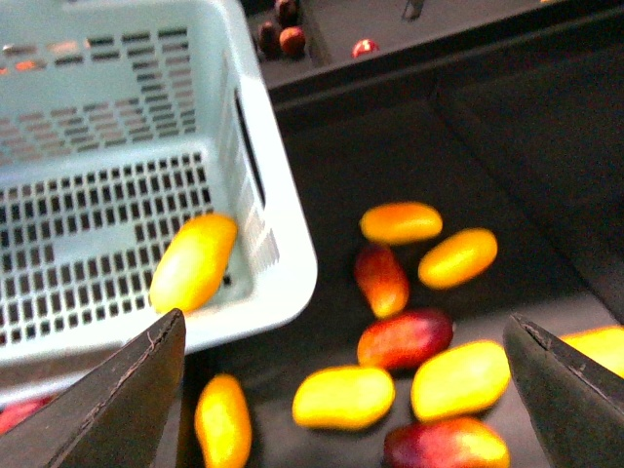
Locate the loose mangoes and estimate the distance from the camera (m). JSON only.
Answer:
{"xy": [343, 395], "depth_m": 0.401}

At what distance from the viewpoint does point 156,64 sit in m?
0.357

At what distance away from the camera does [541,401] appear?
8.5 centimetres

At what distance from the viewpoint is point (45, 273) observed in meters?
0.407

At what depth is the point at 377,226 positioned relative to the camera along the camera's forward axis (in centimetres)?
56.0

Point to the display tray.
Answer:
(390,146)

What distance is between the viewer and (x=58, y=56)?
323 mm

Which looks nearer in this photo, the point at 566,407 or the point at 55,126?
the point at 566,407

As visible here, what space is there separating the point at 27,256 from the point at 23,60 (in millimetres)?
202

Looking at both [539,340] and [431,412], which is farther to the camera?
[431,412]

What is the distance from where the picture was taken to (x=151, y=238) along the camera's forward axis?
0.427 meters

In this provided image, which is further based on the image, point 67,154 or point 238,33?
point 67,154

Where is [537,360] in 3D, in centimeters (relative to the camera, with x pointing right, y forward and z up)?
(5.0, 8.5, -2.7)

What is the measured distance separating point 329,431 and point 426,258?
0.252 metres

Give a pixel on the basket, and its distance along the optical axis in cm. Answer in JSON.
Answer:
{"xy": [284, 257], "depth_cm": 26.1}

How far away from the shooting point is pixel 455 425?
0.360 meters

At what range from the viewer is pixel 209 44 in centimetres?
33.1

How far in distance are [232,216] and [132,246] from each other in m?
0.113

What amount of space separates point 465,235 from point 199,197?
0.348 m

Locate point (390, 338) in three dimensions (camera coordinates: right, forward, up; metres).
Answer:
(0.087, 0.434, -0.112)
